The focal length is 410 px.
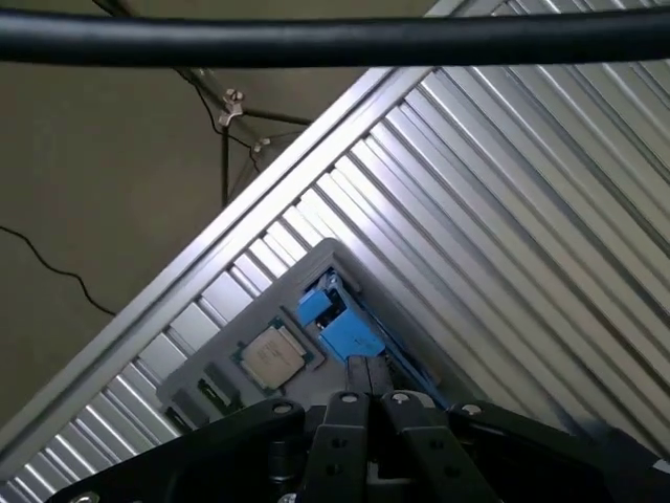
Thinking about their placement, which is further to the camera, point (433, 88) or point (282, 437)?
point (433, 88)

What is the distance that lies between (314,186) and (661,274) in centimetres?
30.6

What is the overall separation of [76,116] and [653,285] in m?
1.389

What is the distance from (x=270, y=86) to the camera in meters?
1.162

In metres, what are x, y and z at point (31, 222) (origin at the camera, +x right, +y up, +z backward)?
(-0.894, 0.098, -1.202)

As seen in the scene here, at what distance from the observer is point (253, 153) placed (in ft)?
3.625

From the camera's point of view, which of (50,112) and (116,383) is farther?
(50,112)

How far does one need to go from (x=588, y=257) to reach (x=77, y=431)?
0.474m

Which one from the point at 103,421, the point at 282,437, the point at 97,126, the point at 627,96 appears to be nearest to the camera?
the point at 282,437

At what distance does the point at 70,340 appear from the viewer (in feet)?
3.968

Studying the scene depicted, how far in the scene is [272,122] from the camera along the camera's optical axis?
110.3cm

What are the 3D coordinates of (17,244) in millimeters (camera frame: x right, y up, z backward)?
(-941, 34, -1207)

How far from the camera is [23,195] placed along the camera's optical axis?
1.201 metres

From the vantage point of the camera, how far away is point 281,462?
0.324 ft

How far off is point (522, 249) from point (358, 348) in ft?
0.731

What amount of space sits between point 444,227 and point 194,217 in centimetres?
96.7

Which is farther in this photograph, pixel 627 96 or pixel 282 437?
pixel 627 96

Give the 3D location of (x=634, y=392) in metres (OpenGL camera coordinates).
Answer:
(0.262, -0.119, -0.356)

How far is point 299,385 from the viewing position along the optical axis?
351mm

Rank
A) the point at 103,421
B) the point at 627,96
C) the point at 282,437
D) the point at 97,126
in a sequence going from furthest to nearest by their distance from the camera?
the point at 97,126 → the point at 103,421 → the point at 627,96 → the point at 282,437

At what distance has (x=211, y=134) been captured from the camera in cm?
116.7

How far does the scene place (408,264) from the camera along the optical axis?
350mm

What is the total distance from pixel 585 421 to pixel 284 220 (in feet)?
1.040
